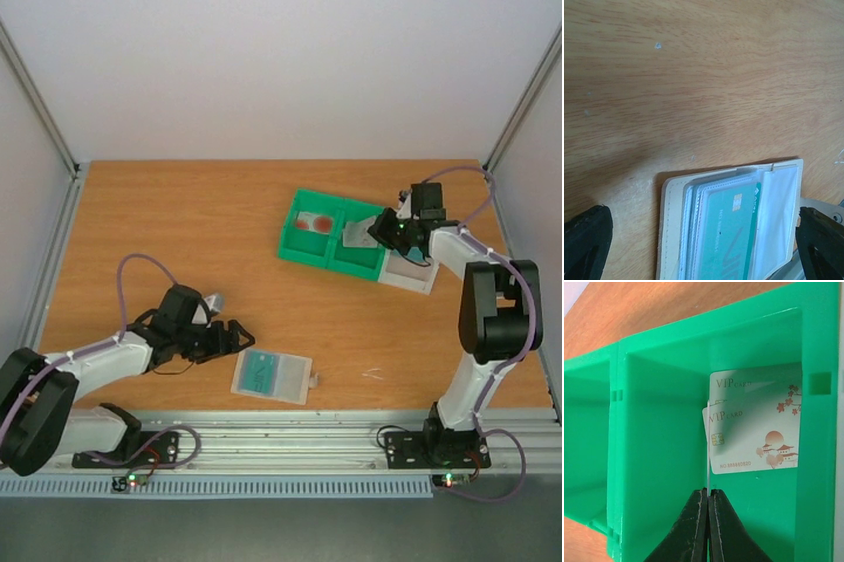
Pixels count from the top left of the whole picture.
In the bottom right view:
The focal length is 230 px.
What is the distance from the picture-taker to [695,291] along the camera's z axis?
0.207 meters

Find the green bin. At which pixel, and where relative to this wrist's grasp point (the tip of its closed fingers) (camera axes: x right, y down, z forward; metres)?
[667, 457], offset (-0.027, -0.008, 0.067)

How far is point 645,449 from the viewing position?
0.487 feet

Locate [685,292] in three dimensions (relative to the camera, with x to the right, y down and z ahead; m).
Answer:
(-0.017, -0.123, 0.215)

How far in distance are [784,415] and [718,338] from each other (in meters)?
0.071

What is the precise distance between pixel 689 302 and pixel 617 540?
0.201m

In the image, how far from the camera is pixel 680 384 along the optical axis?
6.64 inches

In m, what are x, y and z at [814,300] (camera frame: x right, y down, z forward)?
(0.035, -0.038, 0.071)

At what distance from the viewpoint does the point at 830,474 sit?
2.72 inches

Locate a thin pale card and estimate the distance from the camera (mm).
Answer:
(708, 457), 181 mm

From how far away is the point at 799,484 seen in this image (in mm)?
74

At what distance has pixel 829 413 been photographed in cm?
6.9

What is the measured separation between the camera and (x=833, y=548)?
6.9 cm

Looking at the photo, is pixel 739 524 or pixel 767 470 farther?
pixel 767 470

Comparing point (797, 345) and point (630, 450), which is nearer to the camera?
point (797, 345)

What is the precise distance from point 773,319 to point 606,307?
0.303 metres

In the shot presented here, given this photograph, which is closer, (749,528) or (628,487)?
(628,487)

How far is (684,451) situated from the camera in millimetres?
175

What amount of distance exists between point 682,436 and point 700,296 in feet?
0.420
